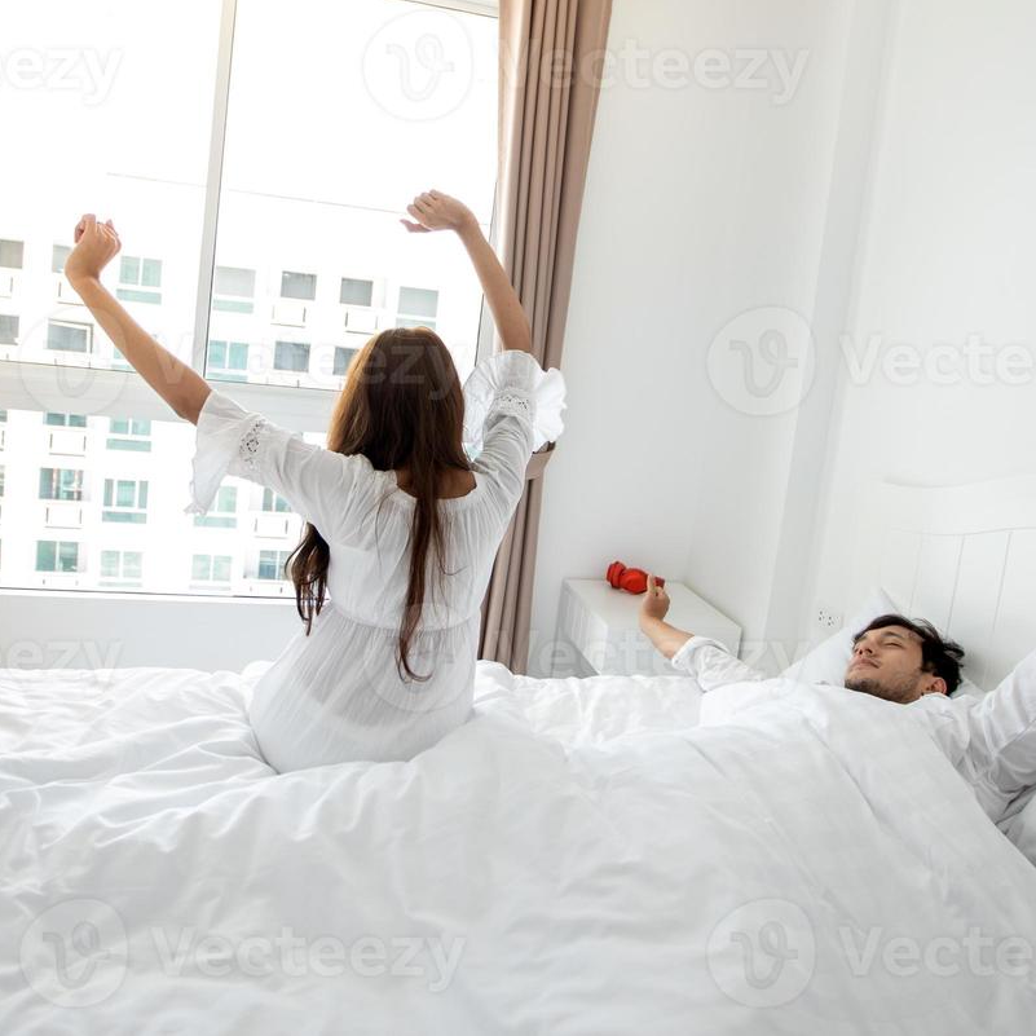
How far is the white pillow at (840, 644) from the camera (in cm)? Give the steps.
Opposite edges: (788, 680), (888, 594)
True span ~ 27.5 cm
Span in the image = sqrt((888 - 788)**2 + (680 - 594)**2) = 132 px
Focal length ~ 900 px
Depth = focal length * true span / span in the image = 900 * 27.5 / 132 = 187.5 cm
